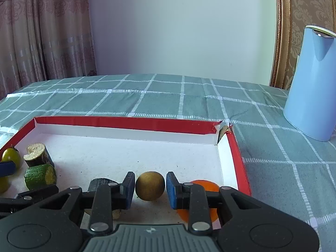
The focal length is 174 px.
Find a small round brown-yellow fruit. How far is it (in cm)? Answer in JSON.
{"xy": [150, 185], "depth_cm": 13.3}
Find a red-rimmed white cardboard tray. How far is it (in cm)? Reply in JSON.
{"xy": [129, 120], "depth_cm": 24.4}
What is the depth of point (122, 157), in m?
0.224
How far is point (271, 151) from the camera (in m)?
0.222
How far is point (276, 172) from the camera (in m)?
0.186
